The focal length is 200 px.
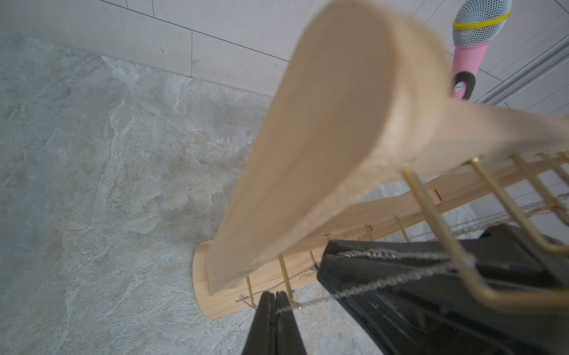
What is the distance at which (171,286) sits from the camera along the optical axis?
0.236 meters

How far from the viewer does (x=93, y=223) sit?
0.773ft

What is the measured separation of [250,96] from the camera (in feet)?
1.395

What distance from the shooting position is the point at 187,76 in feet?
1.284

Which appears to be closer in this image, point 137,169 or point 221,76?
point 137,169

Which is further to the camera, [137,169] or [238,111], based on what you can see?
[238,111]

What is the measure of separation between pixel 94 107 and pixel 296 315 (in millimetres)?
408

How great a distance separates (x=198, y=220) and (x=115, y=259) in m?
0.098

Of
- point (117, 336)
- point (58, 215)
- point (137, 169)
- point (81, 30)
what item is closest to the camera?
point (117, 336)

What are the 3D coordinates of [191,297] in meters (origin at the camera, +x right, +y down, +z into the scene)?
(-0.102, 0.125, 0.238)

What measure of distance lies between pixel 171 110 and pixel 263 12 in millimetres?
224

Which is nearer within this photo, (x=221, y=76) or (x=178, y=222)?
(x=178, y=222)

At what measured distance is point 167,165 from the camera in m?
0.298

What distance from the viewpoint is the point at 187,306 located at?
0.764ft

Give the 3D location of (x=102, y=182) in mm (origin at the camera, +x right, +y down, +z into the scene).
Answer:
(-226, -4, 257)

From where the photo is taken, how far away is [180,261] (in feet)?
0.822

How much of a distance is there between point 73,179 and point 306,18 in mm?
427

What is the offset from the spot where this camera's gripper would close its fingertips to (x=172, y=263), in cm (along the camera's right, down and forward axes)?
(-12.9, 3.9, 15.1)

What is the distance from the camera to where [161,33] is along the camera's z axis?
0.347 metres

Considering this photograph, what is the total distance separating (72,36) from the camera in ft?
1.077

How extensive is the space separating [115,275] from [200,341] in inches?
4.63

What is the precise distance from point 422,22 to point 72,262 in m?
0.647

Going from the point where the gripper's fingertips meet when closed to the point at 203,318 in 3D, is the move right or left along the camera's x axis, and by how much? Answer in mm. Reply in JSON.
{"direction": "left", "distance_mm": 86}

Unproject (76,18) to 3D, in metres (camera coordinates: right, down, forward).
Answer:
(-0.318, -0.251, 0.316)

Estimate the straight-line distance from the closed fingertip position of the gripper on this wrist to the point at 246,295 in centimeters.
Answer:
18.5

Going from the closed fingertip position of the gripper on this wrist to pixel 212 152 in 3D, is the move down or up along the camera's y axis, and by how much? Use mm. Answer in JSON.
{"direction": "up", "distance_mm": 102}

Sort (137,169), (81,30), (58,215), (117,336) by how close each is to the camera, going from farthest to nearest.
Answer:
(81,30) → (137,169) → (58,215) → (117,336)
